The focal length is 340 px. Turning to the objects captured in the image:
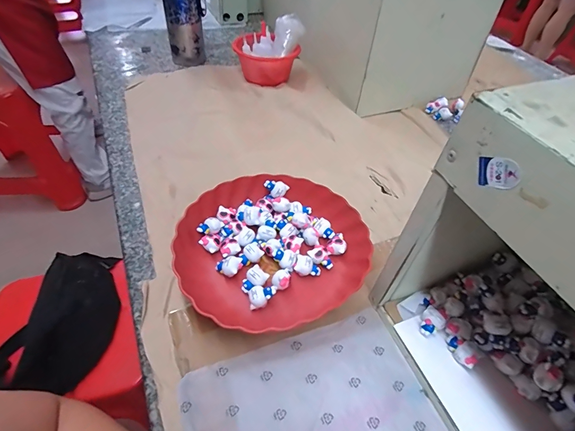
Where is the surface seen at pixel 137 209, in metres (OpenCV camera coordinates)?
(-0.226, -0.008, 0.516)

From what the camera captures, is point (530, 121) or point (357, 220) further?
point (357, 220)

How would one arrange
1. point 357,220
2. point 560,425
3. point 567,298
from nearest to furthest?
1. point 567,298
2. point 560,425
3. point 357,220

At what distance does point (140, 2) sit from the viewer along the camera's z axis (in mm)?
1183

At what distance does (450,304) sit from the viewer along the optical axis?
38.6cm

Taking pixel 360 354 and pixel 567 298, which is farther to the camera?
pixel 360 354

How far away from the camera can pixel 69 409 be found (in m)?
0.311

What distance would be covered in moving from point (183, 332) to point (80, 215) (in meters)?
1.517

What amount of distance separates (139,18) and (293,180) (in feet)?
3.007

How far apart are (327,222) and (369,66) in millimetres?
360

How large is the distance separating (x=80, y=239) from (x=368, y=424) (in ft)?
5.670

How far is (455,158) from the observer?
252 mm

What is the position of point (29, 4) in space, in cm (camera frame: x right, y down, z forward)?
(-87.0, -71.3, 115.5)

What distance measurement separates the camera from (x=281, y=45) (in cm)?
78.4

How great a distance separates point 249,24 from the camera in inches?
44.68

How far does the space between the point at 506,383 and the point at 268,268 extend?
0.292 m

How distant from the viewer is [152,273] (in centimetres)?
44.2

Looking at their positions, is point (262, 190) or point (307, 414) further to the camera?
point (262, 190)

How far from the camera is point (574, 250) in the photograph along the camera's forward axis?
192mm

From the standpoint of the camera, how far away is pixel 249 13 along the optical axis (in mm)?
1121

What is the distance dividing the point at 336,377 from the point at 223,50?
0.909 m

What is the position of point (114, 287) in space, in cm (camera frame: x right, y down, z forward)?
(-35.8, 15.0, 70.8)

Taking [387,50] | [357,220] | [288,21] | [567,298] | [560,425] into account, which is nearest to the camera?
[567,298]
